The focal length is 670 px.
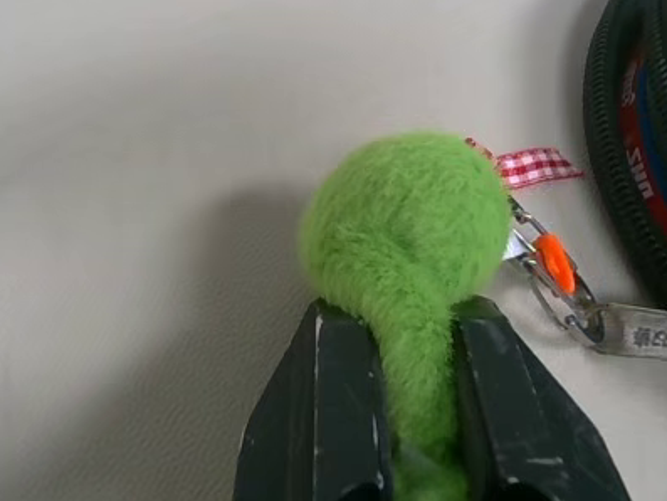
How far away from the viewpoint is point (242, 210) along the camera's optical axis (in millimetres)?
114

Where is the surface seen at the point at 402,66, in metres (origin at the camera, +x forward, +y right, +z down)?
(0.138, 0.014, -0.038)

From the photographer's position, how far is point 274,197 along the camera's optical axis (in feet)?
0.38

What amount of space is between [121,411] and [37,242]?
3.1 centimetres

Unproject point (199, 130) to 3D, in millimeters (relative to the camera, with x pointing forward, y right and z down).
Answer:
(120, -24, -22)

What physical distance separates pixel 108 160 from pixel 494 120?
76 millimetres

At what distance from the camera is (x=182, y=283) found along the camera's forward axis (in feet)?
0.35

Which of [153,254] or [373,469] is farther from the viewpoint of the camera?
[153,254]

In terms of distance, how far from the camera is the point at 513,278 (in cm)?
11.7

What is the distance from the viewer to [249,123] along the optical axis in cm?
12.3

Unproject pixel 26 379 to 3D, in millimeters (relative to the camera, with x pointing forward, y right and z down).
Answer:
(95, -45, 19)

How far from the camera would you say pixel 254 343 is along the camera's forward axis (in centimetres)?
10.3

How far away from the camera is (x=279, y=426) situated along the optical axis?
6.9 cm

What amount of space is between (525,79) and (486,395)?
0.313 ft

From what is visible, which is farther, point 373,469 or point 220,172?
point 220,172

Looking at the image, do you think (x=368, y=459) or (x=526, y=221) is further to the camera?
(x=526, y=221)

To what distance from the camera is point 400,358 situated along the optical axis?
75mm

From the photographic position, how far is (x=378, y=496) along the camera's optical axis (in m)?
0.06

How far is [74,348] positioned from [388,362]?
0.05 m

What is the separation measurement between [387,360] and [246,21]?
8.7 centimetres

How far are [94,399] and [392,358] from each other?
0.05 metres
